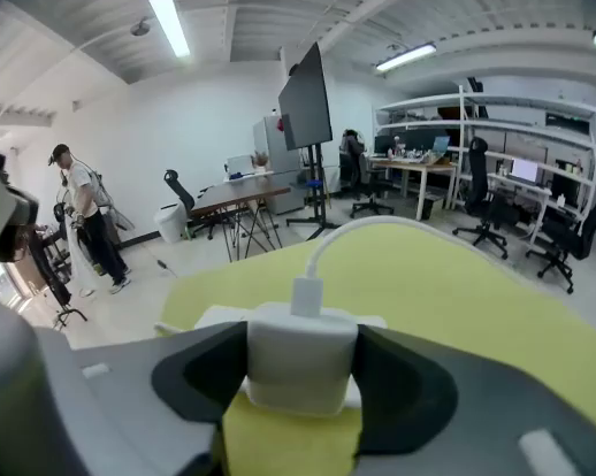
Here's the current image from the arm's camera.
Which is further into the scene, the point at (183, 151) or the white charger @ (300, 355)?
point at (183, 151)
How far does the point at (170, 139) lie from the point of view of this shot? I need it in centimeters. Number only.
218
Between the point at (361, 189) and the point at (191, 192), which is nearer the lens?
point at (361, 189)
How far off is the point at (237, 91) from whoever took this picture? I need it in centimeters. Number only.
223
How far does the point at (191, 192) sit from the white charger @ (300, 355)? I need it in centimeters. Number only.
323
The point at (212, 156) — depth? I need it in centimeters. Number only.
254
